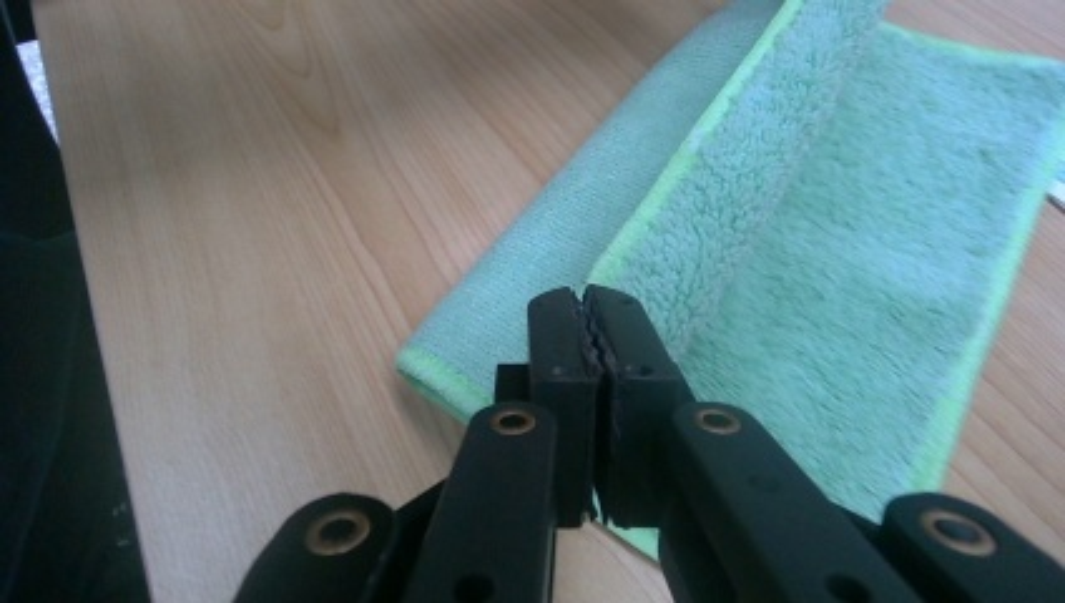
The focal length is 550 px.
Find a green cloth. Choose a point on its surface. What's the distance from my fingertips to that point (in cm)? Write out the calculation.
Where the fingertips would meet: pixel (574, 332), depth ≈ 11.2 cm
Green cloth: pixel (797, 194), depth ≈ 19.9 cm
Forward = object depth - fingertip depth = 19.9 - 11.2 = 8.7 cm
Right of the fingertips ≈ 8.8 cm
Down from the fingertips ≈ -4.5 cm
Total distance = √(forward² + right² + down²) = √(8.7² + 8.8² + (-4.5)²) = 13.2 cm
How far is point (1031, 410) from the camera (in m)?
0.159
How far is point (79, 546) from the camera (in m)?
0.167
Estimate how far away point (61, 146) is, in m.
0.219
